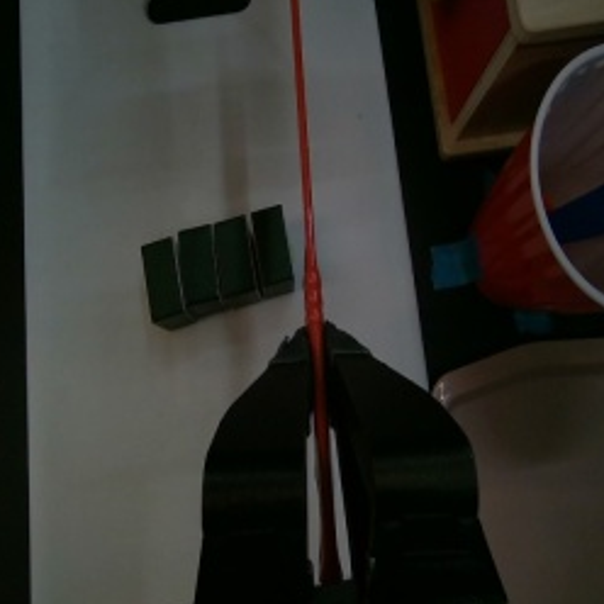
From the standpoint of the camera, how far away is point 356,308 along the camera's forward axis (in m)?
0.270

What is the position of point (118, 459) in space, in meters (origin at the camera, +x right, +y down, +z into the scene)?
(-0.124, 0.079, 0.253)

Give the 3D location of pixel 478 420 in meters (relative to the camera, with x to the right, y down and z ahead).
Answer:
(0.121, 0.061, 0.260)

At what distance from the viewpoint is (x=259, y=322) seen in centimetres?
26.7

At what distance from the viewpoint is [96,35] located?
0.290m

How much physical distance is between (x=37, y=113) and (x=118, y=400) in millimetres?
174

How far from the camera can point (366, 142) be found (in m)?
0.285

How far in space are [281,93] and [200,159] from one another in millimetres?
71

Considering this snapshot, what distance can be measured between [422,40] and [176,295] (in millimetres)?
235

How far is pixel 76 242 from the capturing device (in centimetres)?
27.1

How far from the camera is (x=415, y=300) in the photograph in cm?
27.2

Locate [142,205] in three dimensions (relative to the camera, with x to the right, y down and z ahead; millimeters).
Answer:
(-116, -52, 275)

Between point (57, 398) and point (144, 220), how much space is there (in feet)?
0.359

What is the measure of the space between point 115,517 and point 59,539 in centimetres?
3.7

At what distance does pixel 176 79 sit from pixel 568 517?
0.364 meters

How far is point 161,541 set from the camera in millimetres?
247

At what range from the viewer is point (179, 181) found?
278mm

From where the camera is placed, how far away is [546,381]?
0.265 metres
